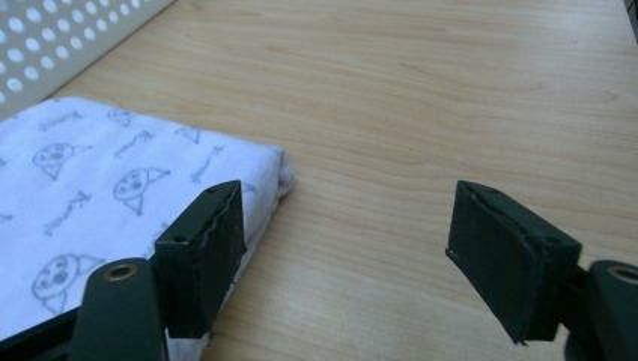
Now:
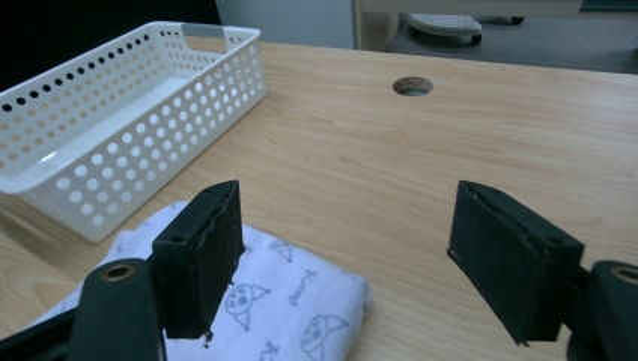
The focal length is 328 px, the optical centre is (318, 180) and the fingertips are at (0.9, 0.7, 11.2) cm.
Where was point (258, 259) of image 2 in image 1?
[158, 144]
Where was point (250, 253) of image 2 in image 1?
[150, 141]
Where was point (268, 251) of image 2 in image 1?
[172, 136]
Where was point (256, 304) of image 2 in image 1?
[152, 187]
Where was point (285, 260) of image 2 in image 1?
[190, 142]
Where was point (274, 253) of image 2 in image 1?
[179, 136]
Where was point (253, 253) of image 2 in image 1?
[154, 140]
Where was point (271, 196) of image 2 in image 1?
[186, 90]
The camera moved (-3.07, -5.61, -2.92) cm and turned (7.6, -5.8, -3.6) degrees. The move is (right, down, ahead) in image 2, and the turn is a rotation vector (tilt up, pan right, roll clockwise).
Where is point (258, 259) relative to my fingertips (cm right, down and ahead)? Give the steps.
In image 1: (158, 144)
Lens distortion: small
With the camera's turn undone = (158, 144) rotated by (-7.6, 5.8, 3.6) degrees = (199, 180)
Disparity in y = 180 − 259 = -79 px
Pixels from centre = 180 − 180 = 0 px
Depth = (focal length × move down − pixels from centre × move ahead) / disparity = (328 × (-5.61) − 0 × (-2.92)) / (-79) = (-1840.08 − 0) / (-79) = -1840.08 / (-79) = 23.3 cm
Right of the camera = (x − centre x) × depth / focal length = (258 − 318) × 23.3 / 328 = -4.3 cm
Down from the camera = (y − centre y) × depth / focal length = (259 − 180) × 23.3 / 328 = 5.6 cm
Offset = (right, down, depth) − fingertips = (-4.3, 5.6, 23.3) − (0.9, 0.7, 11.2) = (-5.2, 4.9, 12.1) cm
Between the fingers? no
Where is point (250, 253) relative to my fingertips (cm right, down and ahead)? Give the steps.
In image 1: (150, 141)
Lens distortion: small
With the camera's turn undone = (150, 141) rotated by (-7.6, 5.8, 3.6) degrees = (192, 177)
Disparity in y = 177 − 253 = -76 px
Pixels from centre = 177 − 180 = -3 px
Depth = (focal length × move down − pixels from centre × move ahead) / disparity = (328 × (-5.61) − (-3) × (-2.92)) / (-76) = (-1840.08 − 8.76) / (-76) = -1848.84 / (-76) = 24.3 cm
Right of the camera = (x − centre x) × depth / focal length = (250 − 318) × 24.3 / 328 = -5.0 cm
Down from the camera = (y − centre y) × depth / focal length = (253 − 180) × 24.3 / 328 = 5.4 cm
Offset = (right, down, depth) − fingertips = (-5.0, 5.4, 24.3) − (0.9, 0.7, 11.2) = (-5.9, 4.7, 13.1) cm
Between the fingers? no
